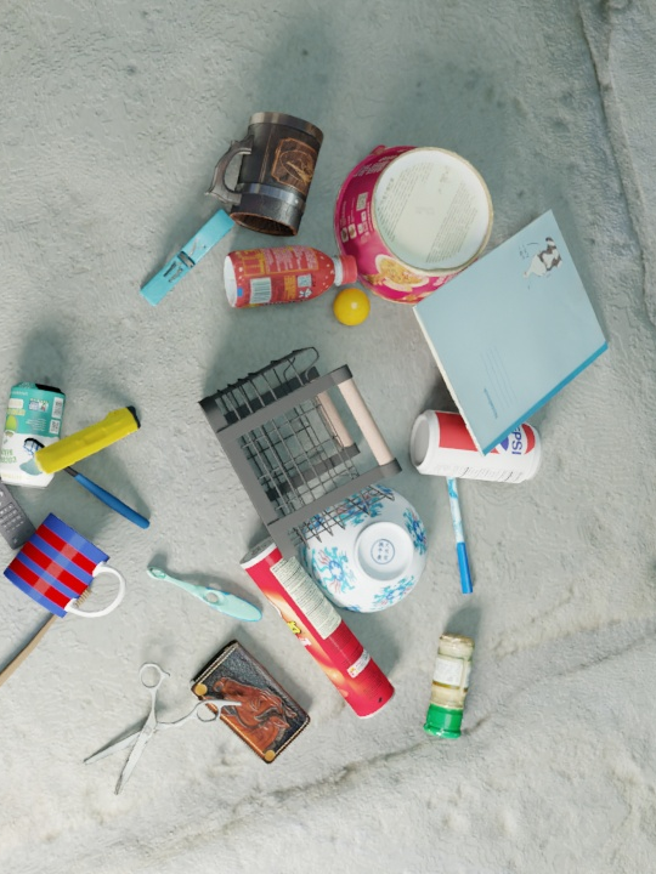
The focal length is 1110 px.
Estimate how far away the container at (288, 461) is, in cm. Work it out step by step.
Edge pixels: (212, 394), (295, 551)
True size ≈ 17.4 cm
Size in the image = √((295 − 212)² + (551 − 394)²) = 178 px
Depth = focal length × true size ÷ size in the image = 1110 × 17.4 ÷ 178 = 108.5 cm
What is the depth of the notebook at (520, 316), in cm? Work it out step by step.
Edge pixels: (444, 383), (583, 284)
True size ≈ 18.6 cm
Size in the image = √((583 − 444)² + (383 − 284)²) = 171 px
Depth = focal length × true size ÷ size in the image = 1110 × 18.6 ÷ 171 = 120.7 cm
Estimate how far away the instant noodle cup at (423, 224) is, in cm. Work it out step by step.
Edge pixels: (333, 222), (494, 222)
True size ≈ 17.4 cm
Size in the image = 494 − 333 = 161 px
Depth = focal length × true size ÷ size in the image = 1110 × 17.4 ÷ 161 = 120.0 cm
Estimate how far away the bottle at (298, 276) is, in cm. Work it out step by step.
Edge pixels: (224, 280), (357, 267)
True size ≈ 14.2 cm
Size in the image = √((357 − 224)² + (280 − 267)²) = 134 px
Depth = focal length × true size ÷ size in the image = 1110 × 14.2 ÷ 134 = 117.6 cm
